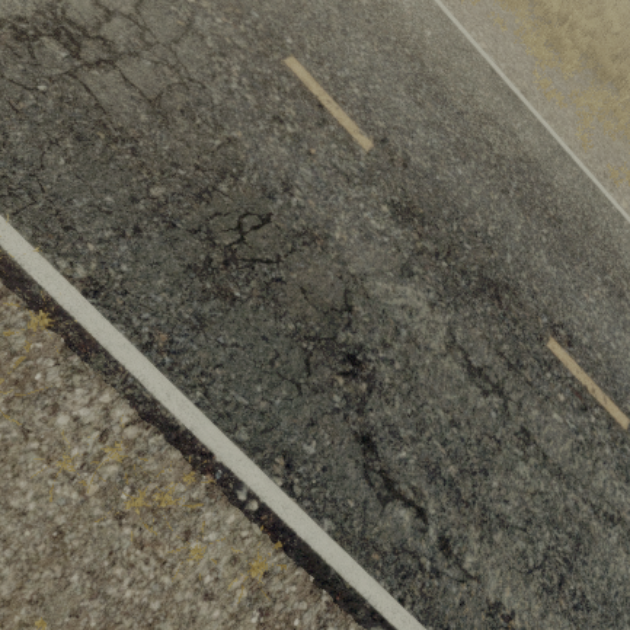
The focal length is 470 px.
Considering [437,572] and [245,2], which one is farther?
[245,2]

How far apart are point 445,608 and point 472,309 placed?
311 centimetres

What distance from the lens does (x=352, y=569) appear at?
4542mm

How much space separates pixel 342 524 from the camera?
459 centimetres

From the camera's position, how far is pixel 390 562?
184 inches

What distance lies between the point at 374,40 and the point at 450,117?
61.2 inches

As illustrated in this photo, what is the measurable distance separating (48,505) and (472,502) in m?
3.89

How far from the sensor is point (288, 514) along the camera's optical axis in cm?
446

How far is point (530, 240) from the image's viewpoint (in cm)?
637

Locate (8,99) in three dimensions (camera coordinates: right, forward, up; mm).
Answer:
(-2760, 4368, 1986)

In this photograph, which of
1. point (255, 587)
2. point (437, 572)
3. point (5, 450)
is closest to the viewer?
point (5, 450)

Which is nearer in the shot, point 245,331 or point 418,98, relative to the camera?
point 245,331

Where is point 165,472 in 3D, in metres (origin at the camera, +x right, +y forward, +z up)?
(-1.23, 4.30, -1.30)

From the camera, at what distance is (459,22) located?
23.9 ft

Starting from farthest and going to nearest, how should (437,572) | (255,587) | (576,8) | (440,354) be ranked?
(576,8)
(440,354)
(437,572)
(255,587)

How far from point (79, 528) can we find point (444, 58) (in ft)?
24.2

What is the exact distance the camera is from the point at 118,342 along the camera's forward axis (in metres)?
4.28

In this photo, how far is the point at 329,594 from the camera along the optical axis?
4529 millimetres

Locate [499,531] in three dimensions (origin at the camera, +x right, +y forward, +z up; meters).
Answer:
(2.01, 5.10, -2.30)

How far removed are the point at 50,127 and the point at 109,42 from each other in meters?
1.18

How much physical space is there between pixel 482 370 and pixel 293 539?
275 cm

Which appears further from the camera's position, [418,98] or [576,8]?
[576,8]

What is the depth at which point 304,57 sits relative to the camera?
5.66m
